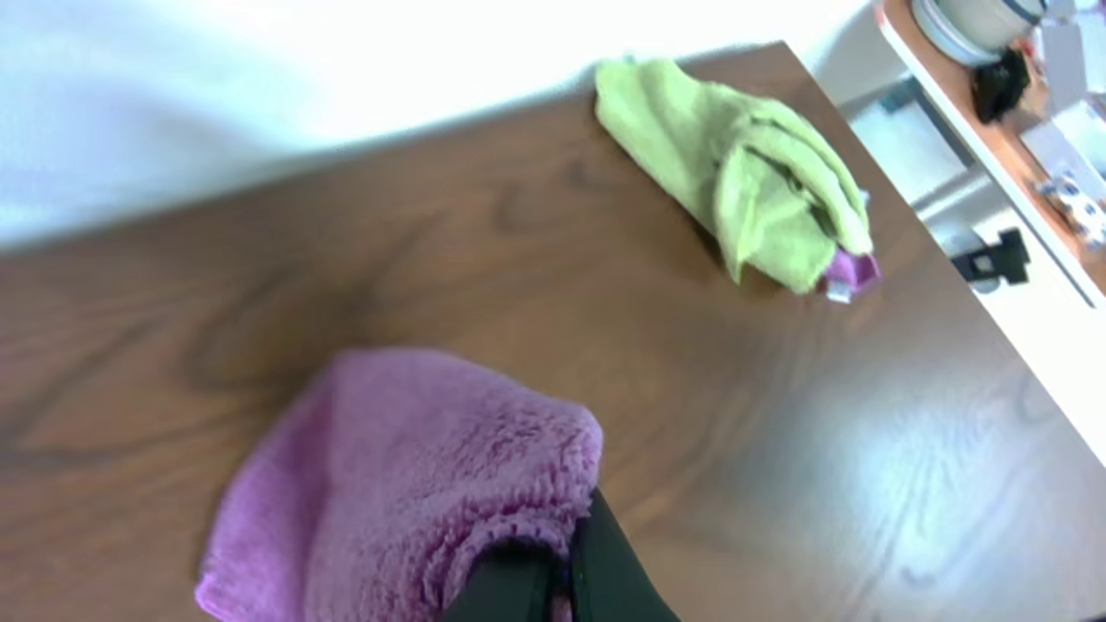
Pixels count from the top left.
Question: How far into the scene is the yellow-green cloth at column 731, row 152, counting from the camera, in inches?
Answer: 19.5 inches.

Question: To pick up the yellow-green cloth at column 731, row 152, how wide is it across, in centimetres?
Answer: 14.2 centimetres.

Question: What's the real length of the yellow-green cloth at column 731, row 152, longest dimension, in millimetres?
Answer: 269 millimetres.

